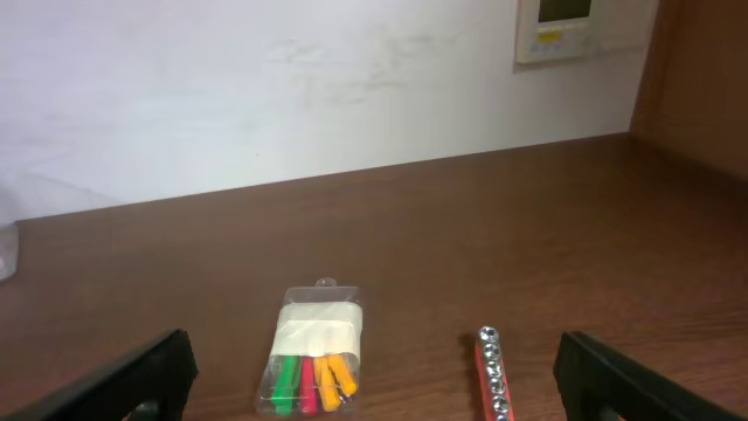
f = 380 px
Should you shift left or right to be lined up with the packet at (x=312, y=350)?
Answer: left
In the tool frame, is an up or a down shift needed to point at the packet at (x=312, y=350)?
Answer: down
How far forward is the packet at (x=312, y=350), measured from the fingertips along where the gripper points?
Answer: roughly 13.7 centimeters
